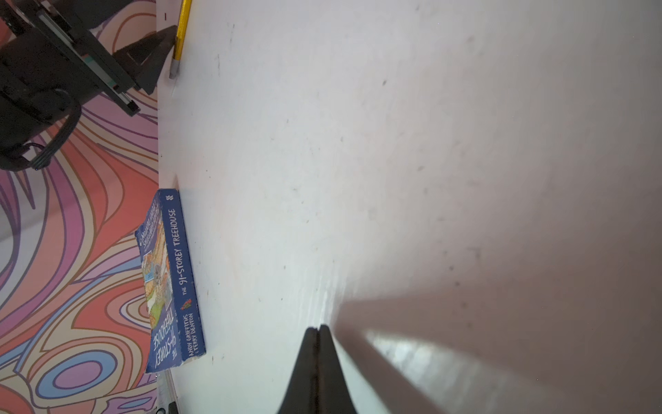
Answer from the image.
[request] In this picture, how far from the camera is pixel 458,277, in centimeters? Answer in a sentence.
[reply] From the lens, pixel 458,277 is about 6.4 cm away.
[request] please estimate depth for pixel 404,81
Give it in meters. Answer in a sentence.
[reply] The estimated depth of pixel 404,81 from the camera is 0.070 m.
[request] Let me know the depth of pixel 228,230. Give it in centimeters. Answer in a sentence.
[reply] The range from the camera to pixel 228,230 is 18.3 cm.
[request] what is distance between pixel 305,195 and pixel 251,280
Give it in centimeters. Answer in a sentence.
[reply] The estimated distance from pixel 251,280 to pixel 305,195 is 8.2 cm.
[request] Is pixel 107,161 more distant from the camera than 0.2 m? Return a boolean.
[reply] True
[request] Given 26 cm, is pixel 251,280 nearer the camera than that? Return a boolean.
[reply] True
